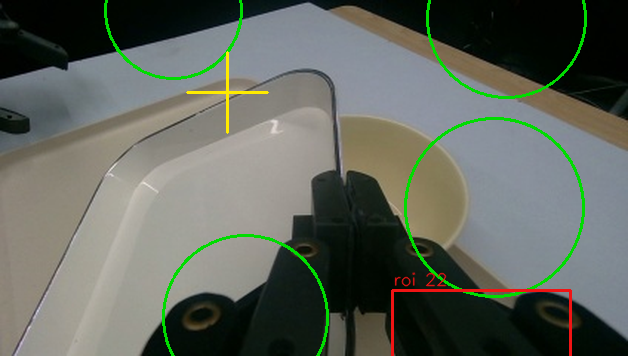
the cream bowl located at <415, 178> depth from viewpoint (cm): 22
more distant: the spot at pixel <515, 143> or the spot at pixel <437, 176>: spot at pixel <515, 143>
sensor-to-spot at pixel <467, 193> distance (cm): 18
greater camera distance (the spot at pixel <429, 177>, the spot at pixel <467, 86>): spot at pixel <467, 86>
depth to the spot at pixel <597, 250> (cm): 23
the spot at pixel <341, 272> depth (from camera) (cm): 8
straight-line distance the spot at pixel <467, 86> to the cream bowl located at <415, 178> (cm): 23
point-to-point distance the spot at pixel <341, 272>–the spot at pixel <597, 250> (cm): 25
